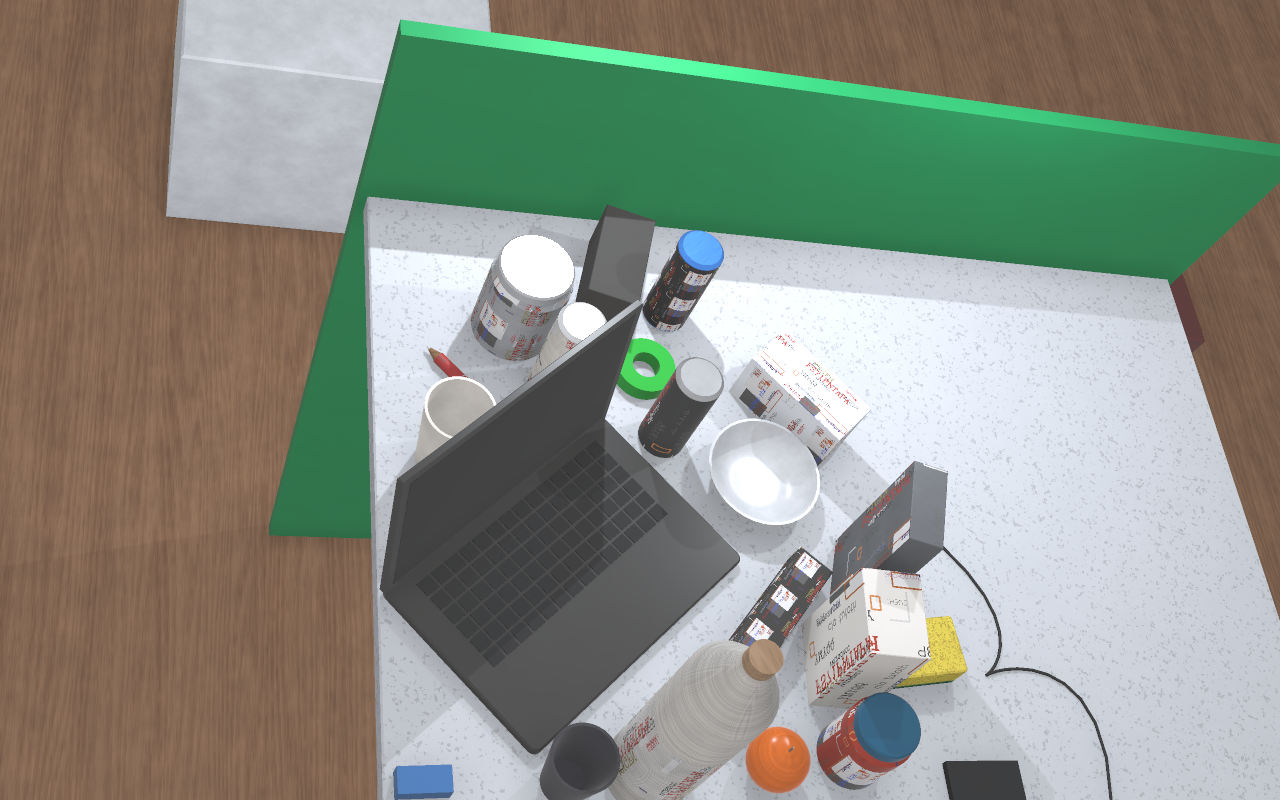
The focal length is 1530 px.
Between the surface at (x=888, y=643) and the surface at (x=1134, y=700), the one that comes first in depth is the surface at (x=888, y=643).
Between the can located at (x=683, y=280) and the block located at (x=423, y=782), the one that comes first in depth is the block.
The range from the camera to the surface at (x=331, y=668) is 7.8 ft.
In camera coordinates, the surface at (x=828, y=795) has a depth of 5.0 ft.
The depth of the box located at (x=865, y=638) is 4.8 ft.
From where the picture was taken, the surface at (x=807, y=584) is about 5.3 ft away.
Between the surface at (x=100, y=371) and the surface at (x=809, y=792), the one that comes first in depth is the surface at (x=809, y=792).
